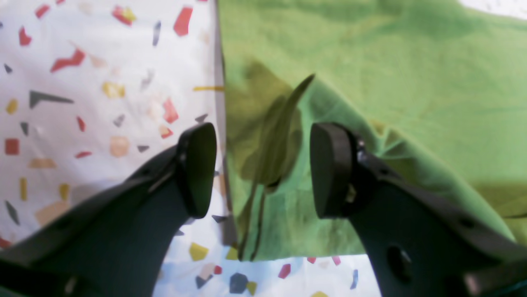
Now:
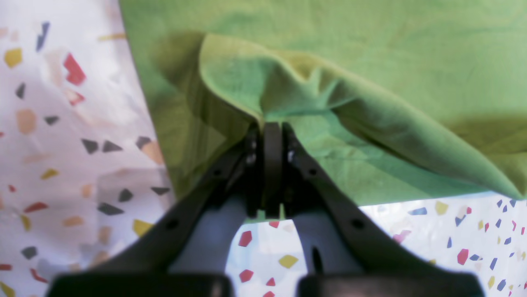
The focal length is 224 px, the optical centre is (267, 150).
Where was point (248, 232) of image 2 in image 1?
[288, 265]
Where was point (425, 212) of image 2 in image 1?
hidden
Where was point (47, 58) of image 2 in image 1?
[149, 98]
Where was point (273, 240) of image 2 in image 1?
[309, 275]
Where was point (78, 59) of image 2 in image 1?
[174, 102]
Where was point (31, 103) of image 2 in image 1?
[127, 132]
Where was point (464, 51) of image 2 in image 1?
[480, 126]
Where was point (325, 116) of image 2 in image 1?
hidden
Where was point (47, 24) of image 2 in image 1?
[152, 71]
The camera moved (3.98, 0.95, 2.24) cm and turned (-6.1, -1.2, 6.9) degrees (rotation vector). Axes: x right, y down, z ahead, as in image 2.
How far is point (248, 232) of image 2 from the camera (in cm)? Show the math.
In image 1: (288, 265)
Lens distortion: small
Corrected for the turn = (288, 265) rotated by (6.1, 1.2, -6.9) degrees = (303, 233)
Shift in x = 303 - 248 = 55 px
Pixels from centre = 303 - 267 = 36 px
Depth = (focal length × move right - pixels from centre × move ahead) / shift = (224 × 3.98 - 36 × 2.24) / 55 = (891.52 - 80.64) / 55 = 810.88 / 55 = 14.7 cm
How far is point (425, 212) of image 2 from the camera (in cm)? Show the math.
In image 1: hidden, so can't triangulate
Depth ≈ 17.4 cm
